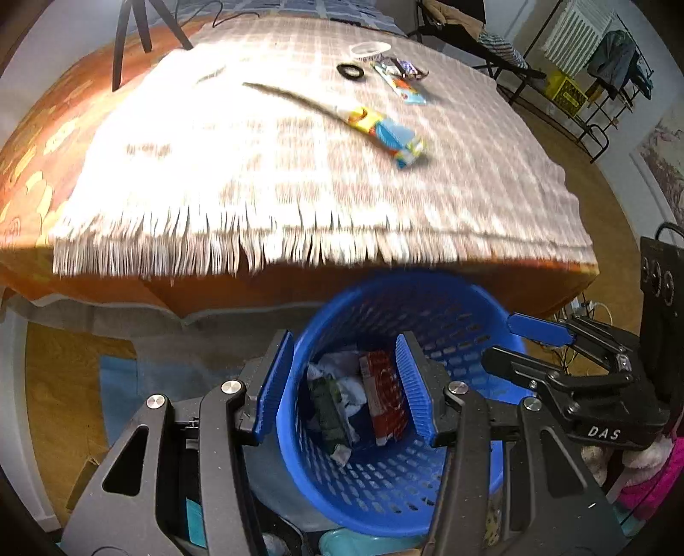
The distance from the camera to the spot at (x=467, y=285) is 9.0 inches.
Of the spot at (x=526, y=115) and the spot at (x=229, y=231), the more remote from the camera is the spot at (x=526, y=115).
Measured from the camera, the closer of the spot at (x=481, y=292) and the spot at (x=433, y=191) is the spot at (x=433, y=191).
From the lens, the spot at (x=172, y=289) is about 7.5 inches away.
